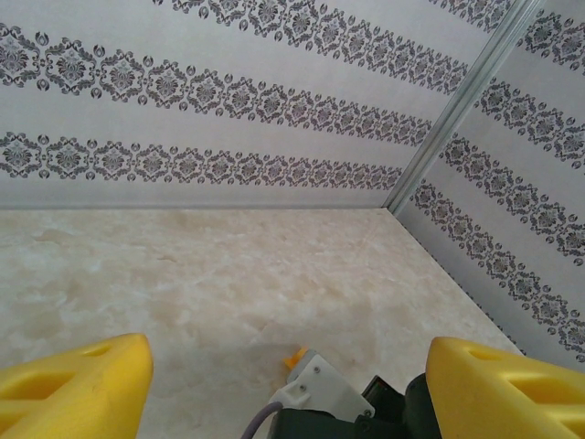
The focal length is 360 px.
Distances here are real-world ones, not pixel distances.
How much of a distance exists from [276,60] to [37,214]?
0.424 meters

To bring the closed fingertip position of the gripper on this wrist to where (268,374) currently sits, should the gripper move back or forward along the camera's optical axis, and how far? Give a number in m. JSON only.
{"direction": "forward", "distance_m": 0.358}

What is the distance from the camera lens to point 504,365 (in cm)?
7.4

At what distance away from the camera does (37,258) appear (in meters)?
0.457

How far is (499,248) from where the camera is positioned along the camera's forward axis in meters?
0.769

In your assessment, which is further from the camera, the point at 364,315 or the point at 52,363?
the point at 364,315

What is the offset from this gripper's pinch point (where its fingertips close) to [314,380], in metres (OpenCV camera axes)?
(0.024, 0.105, 0.222)

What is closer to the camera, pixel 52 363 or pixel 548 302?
pixel 52 363

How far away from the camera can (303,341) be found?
20.20 inches

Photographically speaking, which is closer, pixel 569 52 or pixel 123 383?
pixel 123 383

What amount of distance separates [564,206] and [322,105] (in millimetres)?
495

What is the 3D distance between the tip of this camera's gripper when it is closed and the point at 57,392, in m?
0.052

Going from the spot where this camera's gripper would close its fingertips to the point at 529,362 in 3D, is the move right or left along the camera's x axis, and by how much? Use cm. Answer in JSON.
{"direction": "right", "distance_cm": 5.1}

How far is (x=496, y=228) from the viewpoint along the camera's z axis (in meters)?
0.774

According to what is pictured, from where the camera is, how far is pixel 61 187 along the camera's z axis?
1.771 ft

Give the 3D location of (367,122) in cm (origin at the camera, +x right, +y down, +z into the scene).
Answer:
(17.0, -21.0, 75.2)

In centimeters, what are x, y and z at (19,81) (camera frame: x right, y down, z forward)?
(-32.5, -17.1, 43.3)

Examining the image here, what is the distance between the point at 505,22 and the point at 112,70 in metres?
0.761

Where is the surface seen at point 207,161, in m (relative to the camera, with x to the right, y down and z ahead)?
(-0.138, -0.108, 0.635)

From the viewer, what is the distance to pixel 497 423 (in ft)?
0.214

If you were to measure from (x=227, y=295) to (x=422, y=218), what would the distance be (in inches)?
23.76

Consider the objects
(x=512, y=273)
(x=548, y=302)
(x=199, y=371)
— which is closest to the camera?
(x=199, y=371)

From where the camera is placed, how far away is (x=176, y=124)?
1.849 feet

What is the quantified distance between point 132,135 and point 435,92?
2.068 ft

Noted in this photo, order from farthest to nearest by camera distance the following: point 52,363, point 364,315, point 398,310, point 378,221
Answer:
point 378,221 → point 398,310 → point 364,315 → point 52,363

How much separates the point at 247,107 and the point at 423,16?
362 mm

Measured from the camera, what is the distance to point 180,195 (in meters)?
0.652
